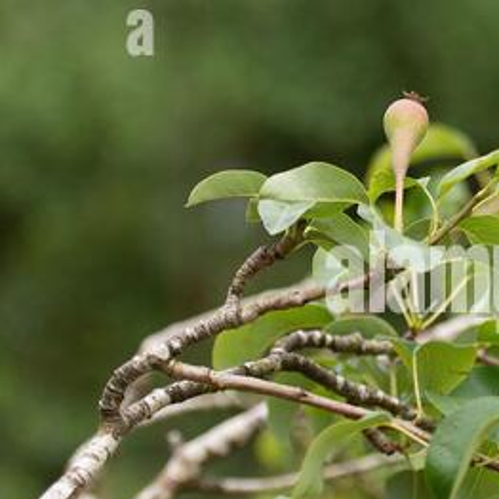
What's the range from the camera to the green leaf @ x=463, y=442? Measure in mm. Just the number.
Answer: 807
Please compare the spot at pixel x=191, y=463 and the unripe green pear and say which is nearer to the camera.
Answer: unripe green pear
What is the distance between the camera and the spot at pixel x=480, y=488? Measure in mm. Just the number.
Answer: 861
Checking: how far is the spot at pixel x=166, y=351 from my camera right now? Measure in mm. Just the number.
Answer: 826
Give the depth of the spot at pixel x=471, y=299 relative to the camera. Measure in mm. Just the number.
Answer: 944
